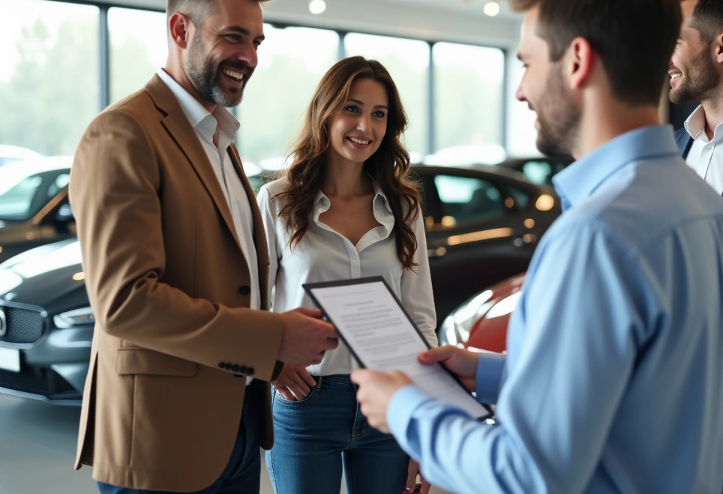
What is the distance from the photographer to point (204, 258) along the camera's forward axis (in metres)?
1.58

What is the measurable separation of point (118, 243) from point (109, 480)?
46cm

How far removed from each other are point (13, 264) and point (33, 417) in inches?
32.4

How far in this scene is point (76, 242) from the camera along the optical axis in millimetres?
4570

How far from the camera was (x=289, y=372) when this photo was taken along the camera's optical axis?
197 cm

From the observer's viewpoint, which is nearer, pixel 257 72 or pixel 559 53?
pixel 559 53

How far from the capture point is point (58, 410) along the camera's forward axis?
458 cm

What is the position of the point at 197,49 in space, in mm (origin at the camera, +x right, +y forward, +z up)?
(-343, 1731, 413)

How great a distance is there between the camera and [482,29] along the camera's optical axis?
13173 mm

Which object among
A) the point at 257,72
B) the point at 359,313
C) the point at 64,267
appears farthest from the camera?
the point at 257,72

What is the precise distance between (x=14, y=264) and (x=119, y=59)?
18.3 ft

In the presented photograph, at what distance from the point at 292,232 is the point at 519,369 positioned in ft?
4.01

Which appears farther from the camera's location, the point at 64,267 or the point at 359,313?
the point at 64,267

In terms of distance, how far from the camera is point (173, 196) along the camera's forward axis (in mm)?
1544

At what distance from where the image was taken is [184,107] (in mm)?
1724

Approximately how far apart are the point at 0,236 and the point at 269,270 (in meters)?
4.03

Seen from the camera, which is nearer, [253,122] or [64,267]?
[64,267]

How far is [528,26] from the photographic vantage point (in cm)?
110

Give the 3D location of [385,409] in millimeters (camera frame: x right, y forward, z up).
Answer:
(31, 1106, -216)

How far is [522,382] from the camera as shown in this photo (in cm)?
96

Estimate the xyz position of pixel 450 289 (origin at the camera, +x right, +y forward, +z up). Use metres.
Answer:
(0.54, 5.03, -0.26)

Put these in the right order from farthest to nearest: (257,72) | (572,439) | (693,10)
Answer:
(257,72) → (693,10) → (572,439)

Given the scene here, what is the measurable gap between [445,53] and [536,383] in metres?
12.6
